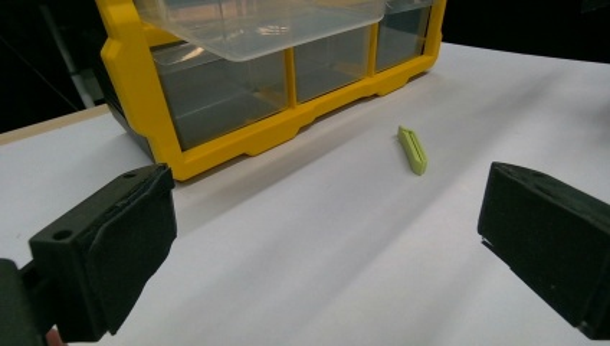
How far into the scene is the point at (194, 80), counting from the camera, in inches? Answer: 9.2 in
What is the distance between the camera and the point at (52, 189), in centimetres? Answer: 25.9 cm
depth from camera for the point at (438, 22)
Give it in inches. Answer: 16.2 in
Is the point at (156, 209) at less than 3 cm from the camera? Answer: no
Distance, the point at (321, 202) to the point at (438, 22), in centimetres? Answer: 32.8 cm
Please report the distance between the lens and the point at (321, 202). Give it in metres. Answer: 0.234 m
